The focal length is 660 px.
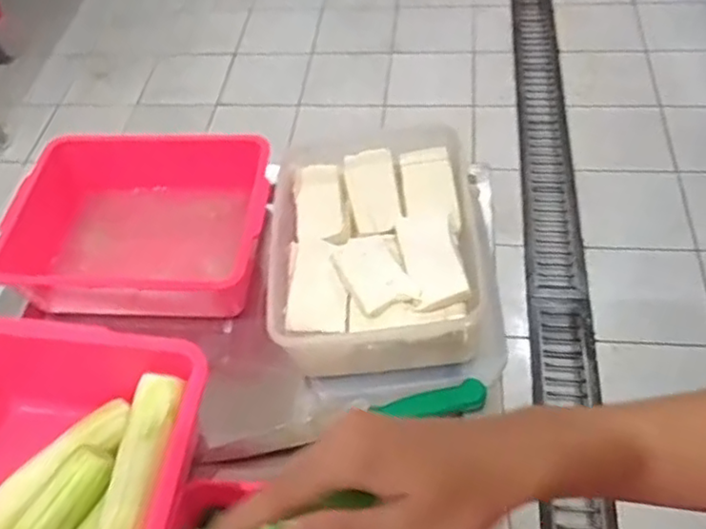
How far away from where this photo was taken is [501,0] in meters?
2.517

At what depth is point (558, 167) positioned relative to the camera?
201.3cm

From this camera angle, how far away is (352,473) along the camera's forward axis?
12.85 inches

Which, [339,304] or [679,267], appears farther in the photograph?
[679,267]

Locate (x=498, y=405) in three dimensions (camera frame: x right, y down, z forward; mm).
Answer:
(150, 146, 681)

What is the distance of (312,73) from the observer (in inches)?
89.71

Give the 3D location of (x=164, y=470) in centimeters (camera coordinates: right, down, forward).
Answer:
(-16.3, 17.8, 57.1)

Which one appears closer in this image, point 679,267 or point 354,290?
point 354,290

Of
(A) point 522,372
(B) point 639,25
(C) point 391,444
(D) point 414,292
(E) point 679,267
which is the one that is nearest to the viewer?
(C) point 391,444

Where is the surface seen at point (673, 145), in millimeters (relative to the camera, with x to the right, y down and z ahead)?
(982, -367, 2029)

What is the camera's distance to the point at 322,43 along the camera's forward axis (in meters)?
2.358

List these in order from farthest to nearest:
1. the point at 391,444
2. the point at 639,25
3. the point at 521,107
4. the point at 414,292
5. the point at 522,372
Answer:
the point at 639,25 > the point at 521,107 > the point at 522,372 > the point at 414,292 > the point at 391,444

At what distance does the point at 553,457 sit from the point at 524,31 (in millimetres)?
2344

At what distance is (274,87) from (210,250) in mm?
1575

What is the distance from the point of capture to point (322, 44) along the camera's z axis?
7.724ft

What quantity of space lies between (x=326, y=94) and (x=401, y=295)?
1692mm

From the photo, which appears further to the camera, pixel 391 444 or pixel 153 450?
pixel 153 450

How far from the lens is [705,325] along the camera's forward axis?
1.668 metres

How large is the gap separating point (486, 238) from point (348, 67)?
162.3 centimetres

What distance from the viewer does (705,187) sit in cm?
192.8

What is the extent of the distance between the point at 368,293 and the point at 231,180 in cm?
28.5

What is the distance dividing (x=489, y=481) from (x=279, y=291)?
420 mm

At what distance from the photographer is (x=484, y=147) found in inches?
83.45
